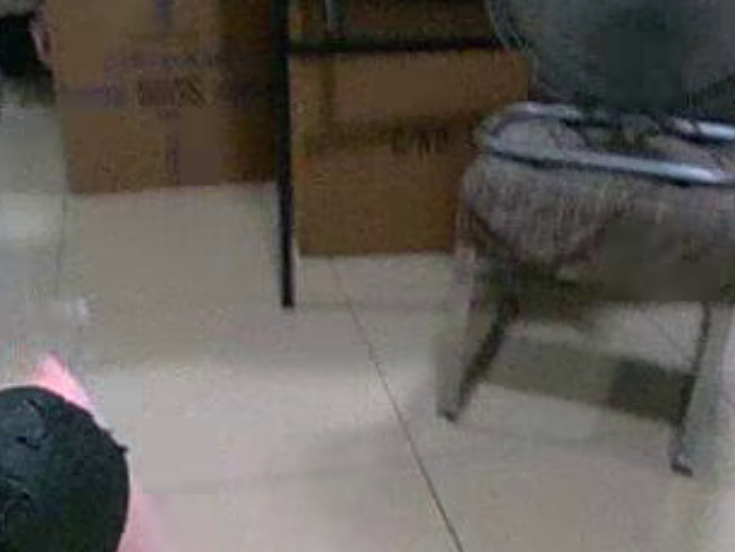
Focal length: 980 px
> Give me the depth of pixel x=560, y=169. [centimetres] Roughly is fine. Leave out the unit.
133
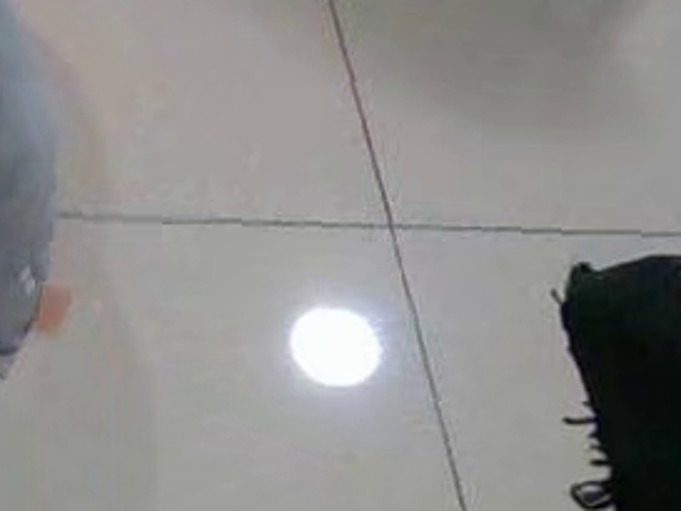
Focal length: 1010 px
> Give me the depth of pixel x=130, y=210. [centimetres] Roughly is fine. Leave out the unit.
92
